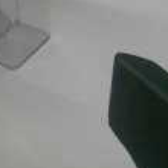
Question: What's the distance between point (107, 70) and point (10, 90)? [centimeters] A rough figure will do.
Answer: Just about 8 cm.

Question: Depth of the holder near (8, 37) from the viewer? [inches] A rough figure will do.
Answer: Approximately 10 in.

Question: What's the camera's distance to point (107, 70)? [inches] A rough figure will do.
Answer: Point (107, 70) sits about 12 in away.

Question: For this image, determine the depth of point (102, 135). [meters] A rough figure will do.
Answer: Maybe 0.25 m.

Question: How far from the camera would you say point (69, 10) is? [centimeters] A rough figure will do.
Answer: The camera is 35 cm from point (69, 10).

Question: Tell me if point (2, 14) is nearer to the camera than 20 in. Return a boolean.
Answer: true

